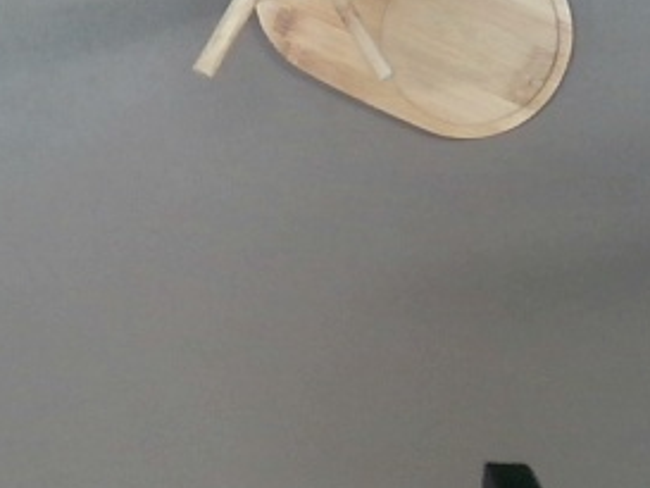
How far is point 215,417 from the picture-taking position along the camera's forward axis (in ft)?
2.186

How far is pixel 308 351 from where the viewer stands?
2.164 ft

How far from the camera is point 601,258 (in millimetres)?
652

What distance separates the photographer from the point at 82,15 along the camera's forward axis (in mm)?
618

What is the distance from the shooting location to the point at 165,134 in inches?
24.91

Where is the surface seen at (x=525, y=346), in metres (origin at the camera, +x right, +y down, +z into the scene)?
(0.138, 0.070, 0.661)

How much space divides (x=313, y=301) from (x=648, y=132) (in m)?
0.257

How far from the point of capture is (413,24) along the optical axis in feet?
2.013

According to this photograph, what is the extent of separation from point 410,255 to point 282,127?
12.6cm

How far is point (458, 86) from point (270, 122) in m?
0.130

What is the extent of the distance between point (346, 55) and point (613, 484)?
355 millimetres

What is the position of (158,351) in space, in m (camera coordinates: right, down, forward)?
(-0.119, 0.075, 0.658)

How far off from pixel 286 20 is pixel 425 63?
97 millimetres

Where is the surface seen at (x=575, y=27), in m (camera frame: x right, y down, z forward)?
(0.169, -0.147, 0.626)

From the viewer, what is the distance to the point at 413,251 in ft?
2.130

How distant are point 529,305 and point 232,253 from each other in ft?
0.689

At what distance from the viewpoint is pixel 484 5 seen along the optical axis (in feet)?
2.010

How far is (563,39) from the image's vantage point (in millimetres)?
617
